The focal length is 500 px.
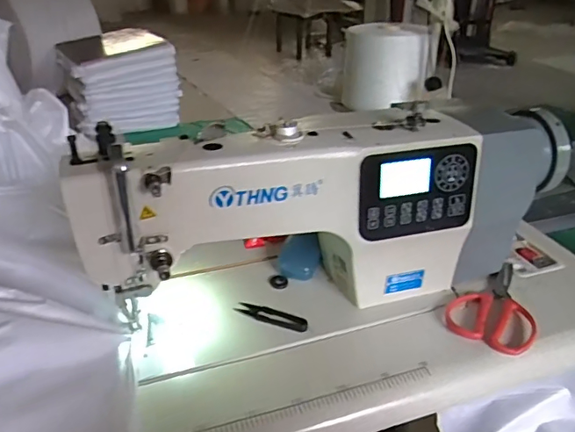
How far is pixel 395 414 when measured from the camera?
1.761ft

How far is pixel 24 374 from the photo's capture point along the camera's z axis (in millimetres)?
486

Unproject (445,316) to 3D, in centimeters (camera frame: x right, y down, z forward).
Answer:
(20.2, 12.8, 64.4)

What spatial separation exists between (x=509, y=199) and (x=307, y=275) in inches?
11.57

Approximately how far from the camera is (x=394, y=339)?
0.606 m

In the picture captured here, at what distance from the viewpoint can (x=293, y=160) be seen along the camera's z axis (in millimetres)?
530

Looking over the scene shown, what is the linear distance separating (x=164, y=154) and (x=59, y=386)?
0.814ft

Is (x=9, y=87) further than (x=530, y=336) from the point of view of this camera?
Yes

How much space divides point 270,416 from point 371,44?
717mm

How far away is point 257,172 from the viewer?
0.522 meters

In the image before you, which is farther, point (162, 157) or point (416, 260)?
point (416, 260)

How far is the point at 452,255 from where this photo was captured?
2.211ft

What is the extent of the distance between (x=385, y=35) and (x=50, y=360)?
775 mm

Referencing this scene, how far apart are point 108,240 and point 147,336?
0.516 feet

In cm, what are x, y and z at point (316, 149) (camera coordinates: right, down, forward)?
(3.1, -7.2, 54.4)

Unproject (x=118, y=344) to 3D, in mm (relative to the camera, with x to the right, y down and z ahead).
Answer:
(-193, 148, 578)

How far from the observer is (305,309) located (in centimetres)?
66.4

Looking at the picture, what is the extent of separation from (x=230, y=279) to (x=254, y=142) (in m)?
0.232

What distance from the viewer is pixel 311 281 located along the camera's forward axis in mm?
713

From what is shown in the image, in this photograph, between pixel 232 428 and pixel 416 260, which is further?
pixel 416 260

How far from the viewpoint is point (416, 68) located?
95.4 centimetres

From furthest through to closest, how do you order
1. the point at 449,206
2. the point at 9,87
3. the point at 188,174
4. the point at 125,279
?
the point at 9,87 > the point at 449,206 > the point at 125,279 > the point at 188,174

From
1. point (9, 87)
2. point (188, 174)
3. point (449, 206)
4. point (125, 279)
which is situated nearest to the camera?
point (188, 174)
